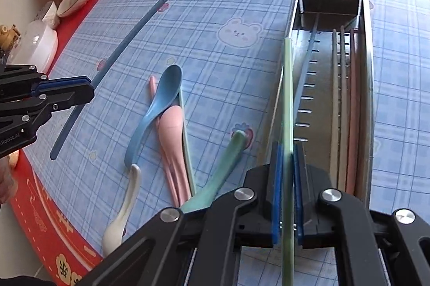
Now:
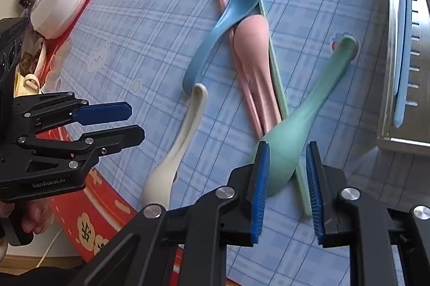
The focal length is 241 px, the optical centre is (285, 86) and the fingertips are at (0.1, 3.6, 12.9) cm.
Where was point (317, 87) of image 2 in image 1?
[216, 172]
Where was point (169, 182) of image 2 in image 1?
[119, 236]
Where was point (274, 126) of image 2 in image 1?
[185, 201]
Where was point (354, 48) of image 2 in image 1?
[244, 141]
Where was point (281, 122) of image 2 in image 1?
[191, 198]
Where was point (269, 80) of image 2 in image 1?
[183, 165]
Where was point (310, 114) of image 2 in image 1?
[210, 193]
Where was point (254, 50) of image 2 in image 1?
[171, 142]
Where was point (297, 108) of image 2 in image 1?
[202, 188]
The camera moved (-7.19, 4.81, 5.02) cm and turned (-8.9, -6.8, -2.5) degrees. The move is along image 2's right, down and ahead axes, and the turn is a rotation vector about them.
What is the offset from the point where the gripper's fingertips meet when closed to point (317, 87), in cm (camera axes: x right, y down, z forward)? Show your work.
Same point in image 1: (216, 172)
Lens distortion: too large to triangulate
Estimated depth: about 19.6 cm
Right of the camera = (x - centre x) * depth / focal length = (317 - 285) * 19.6 / 241 = 2.6 cm
Down from the camera = (y - centre y) * depth / focal length = (87 - 86) * 19.6 / 241 = 0.1 cm
Offset = (right, down, depth) - fingertips = (2.6, 0.1, 19.6) - (0.1, 3.6, 12.9) = (2.5, -3.5, 6.7) cm
Between the fingers? no
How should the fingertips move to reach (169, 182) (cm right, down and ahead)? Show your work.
Same point in image 1: (119, 236)
Lens distortion: too large to triangulate
Estimated depth: about 18.8 cm
Right of the camera: about -10.6 cm
Down from the camera: about 8.7 cm
Offset = (right, down, depth) - fingertips = (-10.6, 8.7, 18.8) - (0.1, 3.6, 12.9) = (-10.7, 5.1, 5.9) cm
Between the fingers? no
